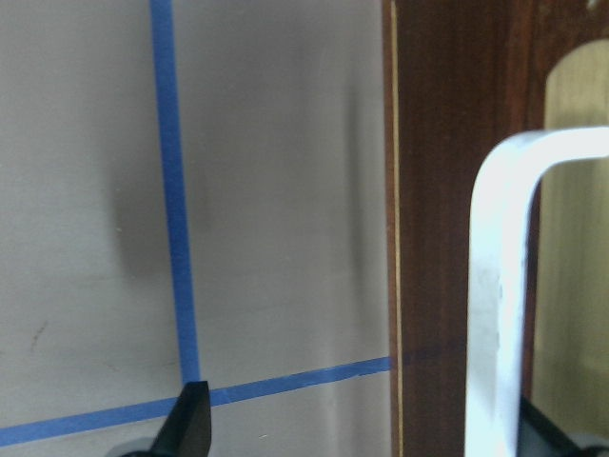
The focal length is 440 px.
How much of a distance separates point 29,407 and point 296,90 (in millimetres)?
211

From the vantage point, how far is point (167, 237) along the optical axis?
0.228 metres

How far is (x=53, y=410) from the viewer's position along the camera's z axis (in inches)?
8.78

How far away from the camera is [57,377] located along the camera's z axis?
0.221 metres

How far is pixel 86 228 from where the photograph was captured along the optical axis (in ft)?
0.703

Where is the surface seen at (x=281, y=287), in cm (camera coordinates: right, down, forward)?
(-1.5, 3.3, 25.4)

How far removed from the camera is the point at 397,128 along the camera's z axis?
0.248m

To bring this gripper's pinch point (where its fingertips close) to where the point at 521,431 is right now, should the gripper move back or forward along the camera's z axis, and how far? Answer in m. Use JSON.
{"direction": "back", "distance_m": 0.044}

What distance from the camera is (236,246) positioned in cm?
24.1

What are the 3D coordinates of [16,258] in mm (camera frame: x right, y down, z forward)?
(-136, 13, 206)

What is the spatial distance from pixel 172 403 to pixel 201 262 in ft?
0.265

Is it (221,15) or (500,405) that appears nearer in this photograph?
(500,405)

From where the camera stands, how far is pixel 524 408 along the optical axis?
0.401 feet

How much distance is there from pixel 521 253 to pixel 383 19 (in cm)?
17.2

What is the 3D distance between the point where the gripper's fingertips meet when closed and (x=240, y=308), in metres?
0.102

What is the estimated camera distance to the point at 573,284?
0.148 metres

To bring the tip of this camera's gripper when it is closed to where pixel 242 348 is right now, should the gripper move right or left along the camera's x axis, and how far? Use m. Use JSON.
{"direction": "left", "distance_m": 0.050}

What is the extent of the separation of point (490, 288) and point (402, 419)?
0.575ft

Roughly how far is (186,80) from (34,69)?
66 mm

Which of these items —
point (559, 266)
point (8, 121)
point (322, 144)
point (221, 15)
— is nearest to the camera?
point (559, 266)

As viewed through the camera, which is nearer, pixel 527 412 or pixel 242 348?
pixel 527 412

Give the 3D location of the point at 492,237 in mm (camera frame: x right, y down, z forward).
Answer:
(58, 2, 137)

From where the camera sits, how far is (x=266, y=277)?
0.250 metres

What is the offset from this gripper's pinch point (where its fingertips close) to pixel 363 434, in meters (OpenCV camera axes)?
(0.024, 0.077, 0.131)

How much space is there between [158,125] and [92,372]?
0.429ft

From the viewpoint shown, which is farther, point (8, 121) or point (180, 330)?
point (180, 330)

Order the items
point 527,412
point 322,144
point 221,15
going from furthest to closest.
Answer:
1. point 322,144
2. point 221,15
3. point 527,412
